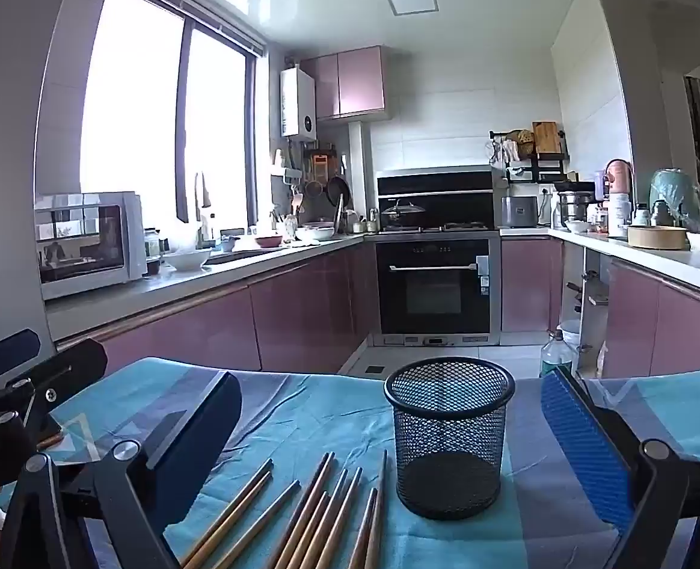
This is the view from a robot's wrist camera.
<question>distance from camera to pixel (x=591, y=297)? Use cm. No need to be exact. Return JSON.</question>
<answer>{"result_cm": 140}</answer>
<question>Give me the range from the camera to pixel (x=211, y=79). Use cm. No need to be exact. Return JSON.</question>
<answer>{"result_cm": 185}</answer>
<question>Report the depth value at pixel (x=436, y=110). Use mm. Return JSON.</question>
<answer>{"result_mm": 2571}</answer>
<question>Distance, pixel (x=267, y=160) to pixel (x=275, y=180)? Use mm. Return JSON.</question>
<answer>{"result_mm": 141}</answer>
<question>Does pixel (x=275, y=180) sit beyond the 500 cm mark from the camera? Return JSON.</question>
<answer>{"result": false}</answer>
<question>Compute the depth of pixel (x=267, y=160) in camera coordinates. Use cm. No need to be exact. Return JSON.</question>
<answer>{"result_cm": 230}</answer>
